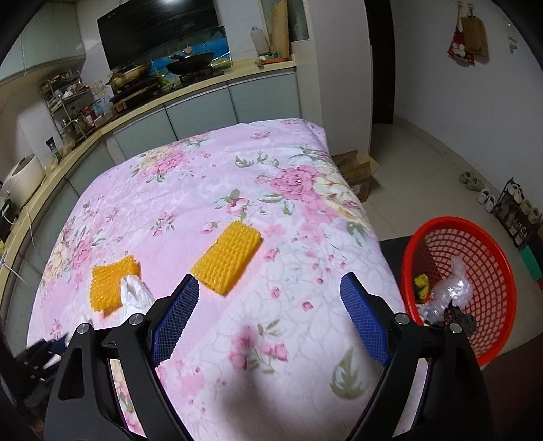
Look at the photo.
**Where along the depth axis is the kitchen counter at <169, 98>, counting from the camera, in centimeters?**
Maybe 88.4 cm.

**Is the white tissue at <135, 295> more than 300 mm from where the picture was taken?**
No.

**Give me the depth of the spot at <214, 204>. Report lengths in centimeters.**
Roughly 28.8 cm from the viewpoint.

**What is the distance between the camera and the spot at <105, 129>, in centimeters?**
Looks like 83.9 cm.

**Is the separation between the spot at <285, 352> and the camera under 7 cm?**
No.

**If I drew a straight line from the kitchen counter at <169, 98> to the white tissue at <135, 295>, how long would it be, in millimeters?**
Approximately 1104 mm.

